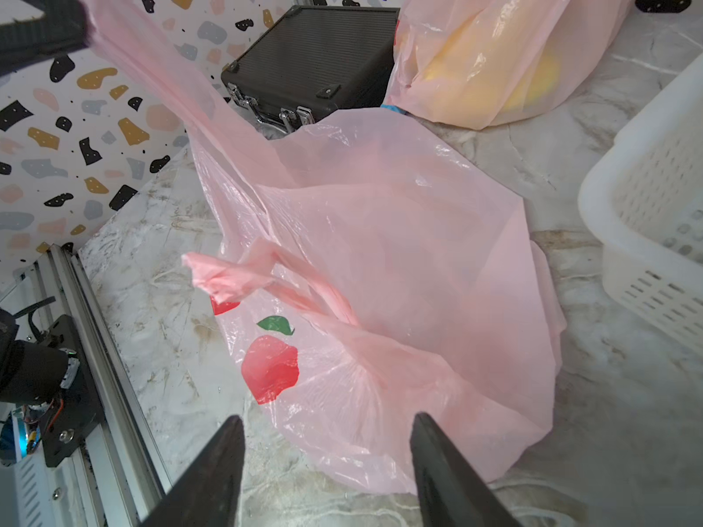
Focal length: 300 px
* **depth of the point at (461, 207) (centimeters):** 31
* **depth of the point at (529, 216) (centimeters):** 29
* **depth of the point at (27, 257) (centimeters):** 51
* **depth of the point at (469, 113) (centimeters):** 32
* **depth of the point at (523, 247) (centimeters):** 27
